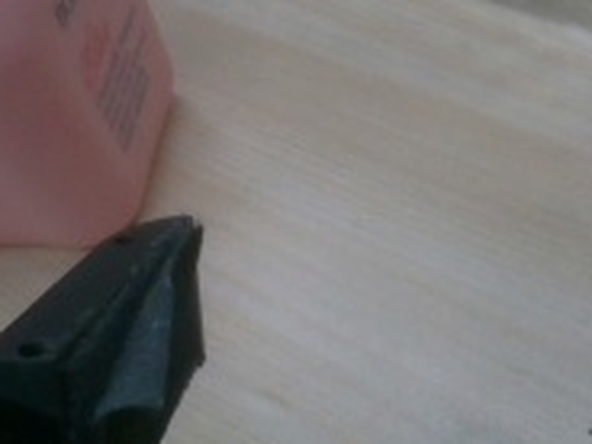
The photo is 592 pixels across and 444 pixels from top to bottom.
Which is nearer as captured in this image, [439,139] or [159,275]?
[159,275]

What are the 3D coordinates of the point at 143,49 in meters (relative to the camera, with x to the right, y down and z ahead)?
(-0.038, -0.043, 0.182)

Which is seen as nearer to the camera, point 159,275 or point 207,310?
point 159,275

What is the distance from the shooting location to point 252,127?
202mm

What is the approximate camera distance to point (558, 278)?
158mm

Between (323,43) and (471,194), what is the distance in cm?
7.3

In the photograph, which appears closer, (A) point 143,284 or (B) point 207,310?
(A) point 143,284

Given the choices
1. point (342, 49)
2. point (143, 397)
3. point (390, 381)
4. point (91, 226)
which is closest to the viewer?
point (143, 397)

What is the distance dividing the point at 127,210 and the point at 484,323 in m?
0.091

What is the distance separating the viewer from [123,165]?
0.172 m

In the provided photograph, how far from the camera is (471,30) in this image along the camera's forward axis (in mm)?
210

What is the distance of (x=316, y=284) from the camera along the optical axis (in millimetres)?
169

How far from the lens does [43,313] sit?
2.97 inches

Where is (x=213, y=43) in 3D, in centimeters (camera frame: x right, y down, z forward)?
(-2.5, -5.6, 22.5)

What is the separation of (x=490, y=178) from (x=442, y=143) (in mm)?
17

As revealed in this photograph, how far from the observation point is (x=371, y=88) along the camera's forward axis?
7.97 inches

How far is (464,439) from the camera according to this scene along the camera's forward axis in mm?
141

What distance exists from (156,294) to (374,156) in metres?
0.113

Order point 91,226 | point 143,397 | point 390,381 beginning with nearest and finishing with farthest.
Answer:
point 143,397
point 390,381
point 91,226

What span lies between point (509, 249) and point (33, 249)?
0.395 feet

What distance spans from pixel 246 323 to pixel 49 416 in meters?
0.099

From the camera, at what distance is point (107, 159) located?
0.545 feet

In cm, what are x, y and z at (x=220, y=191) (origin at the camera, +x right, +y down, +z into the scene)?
(-1.9, -0.8, 19.0)
